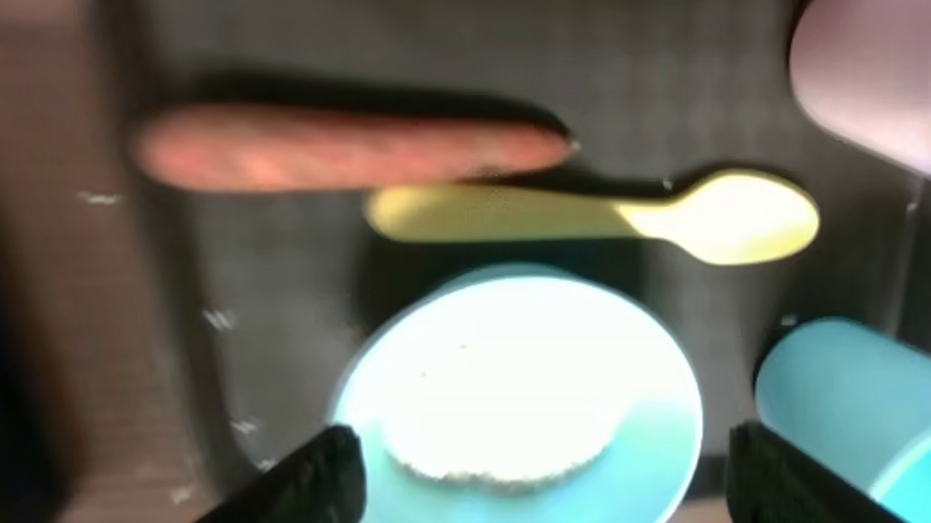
will need to grip the carrot, how wide is it -> 22mm
From the image, estimate how long the carrot really is. -> 132mm
